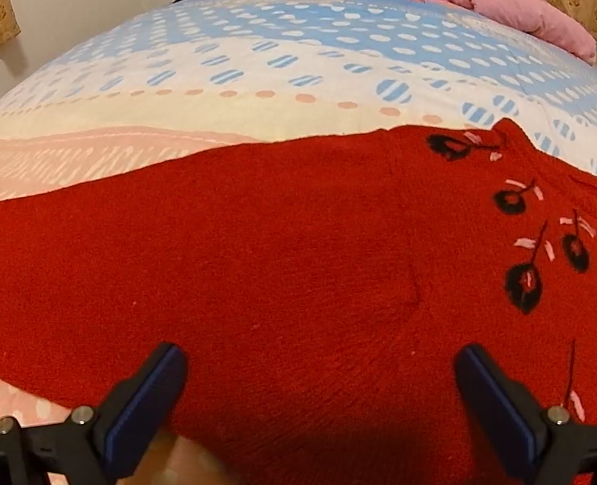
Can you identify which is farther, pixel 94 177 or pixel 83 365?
pixel 94 177

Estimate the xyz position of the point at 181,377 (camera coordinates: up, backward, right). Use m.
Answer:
(-0.043, -0.094, -0.038)

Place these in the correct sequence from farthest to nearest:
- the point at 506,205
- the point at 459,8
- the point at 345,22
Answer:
the point at 459,8 → the point at 345,22 → the point at 506,205

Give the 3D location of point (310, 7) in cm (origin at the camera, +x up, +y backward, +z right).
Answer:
(47.6, -53.5, 1.7)

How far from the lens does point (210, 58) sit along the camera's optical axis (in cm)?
29.5

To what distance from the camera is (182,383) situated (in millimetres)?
94

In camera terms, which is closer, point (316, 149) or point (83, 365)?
point (83, 365)

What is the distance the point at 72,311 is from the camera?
113mm

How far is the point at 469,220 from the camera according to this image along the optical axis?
143 millimetres

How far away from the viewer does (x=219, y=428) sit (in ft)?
0.286

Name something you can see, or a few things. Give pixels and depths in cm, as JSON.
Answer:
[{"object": "sweater", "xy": [275, 262], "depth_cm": 12.7}, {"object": "pink cloth", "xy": [524, 13], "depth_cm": 65.2}]

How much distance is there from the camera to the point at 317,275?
0.404ft

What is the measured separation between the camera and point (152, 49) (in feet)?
1.193

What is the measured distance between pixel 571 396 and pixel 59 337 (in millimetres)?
208

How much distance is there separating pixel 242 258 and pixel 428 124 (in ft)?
0.545

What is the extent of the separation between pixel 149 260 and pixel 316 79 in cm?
20.3

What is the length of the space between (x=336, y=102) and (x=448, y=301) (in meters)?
0.170

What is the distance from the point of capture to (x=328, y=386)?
0.096 meters
